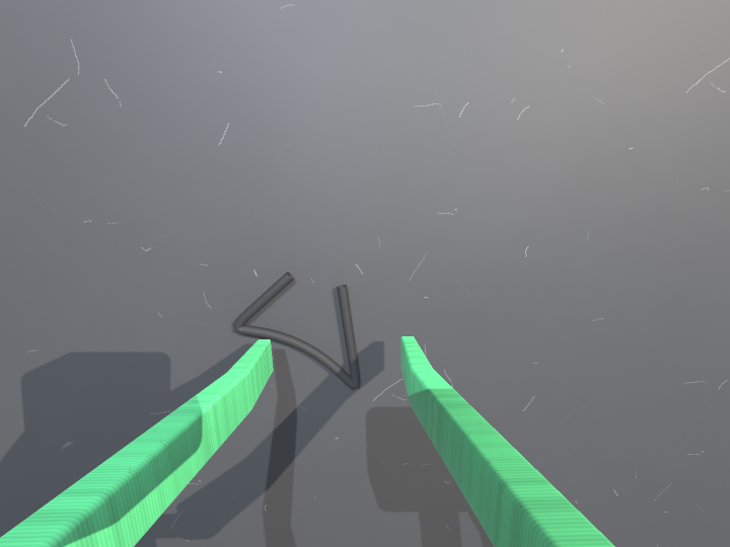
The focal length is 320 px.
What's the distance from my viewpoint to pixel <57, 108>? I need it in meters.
0.104
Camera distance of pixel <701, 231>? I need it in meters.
0.118
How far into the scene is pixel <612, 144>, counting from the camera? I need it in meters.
0.110
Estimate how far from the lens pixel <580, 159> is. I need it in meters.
0.111
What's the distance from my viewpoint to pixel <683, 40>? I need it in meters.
0.103
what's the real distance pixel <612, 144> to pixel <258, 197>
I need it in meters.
0.126
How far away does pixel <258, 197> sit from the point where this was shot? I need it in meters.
0.112
